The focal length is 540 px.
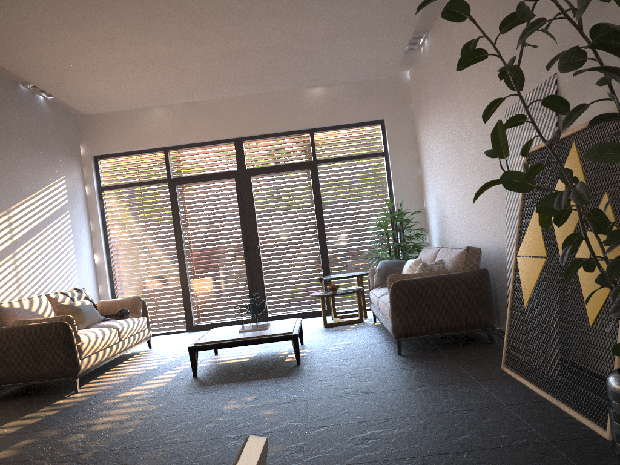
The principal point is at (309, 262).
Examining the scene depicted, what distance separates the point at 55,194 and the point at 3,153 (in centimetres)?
117

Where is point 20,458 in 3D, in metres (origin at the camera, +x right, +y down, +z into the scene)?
(-1.79, 1.21, 3.32)

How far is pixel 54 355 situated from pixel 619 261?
4639mm

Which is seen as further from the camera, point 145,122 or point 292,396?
point 145,122

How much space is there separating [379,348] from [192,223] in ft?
13.9

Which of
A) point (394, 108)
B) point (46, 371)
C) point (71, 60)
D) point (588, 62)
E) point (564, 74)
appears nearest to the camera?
point (588, 62)

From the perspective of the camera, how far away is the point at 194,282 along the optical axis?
8.45m

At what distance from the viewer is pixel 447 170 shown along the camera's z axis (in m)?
6.59

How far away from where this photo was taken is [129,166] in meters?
8.42

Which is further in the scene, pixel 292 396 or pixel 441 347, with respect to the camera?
pixel 441 347

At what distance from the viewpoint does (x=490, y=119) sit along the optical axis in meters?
4.84

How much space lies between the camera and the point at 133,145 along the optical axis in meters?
8.24

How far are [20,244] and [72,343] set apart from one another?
6.55 ft

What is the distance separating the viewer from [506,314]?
5.05 meters

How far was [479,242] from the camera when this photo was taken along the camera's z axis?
564cm

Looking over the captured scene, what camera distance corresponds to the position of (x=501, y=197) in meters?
4.80

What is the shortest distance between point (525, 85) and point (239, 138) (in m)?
5.12

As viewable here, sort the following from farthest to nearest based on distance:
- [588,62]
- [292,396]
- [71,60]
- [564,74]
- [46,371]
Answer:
[71,60], [46,371], [292,396], [564,74], [588,62]

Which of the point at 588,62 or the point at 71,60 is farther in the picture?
the point at 71,60

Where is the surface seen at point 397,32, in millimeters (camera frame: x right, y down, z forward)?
(1010, -2644, 6189)

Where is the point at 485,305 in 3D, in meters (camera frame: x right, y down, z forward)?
(1.59, 0.39, 4.87)

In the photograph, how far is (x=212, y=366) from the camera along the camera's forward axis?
5.45 m

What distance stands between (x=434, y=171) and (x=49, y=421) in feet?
17.8
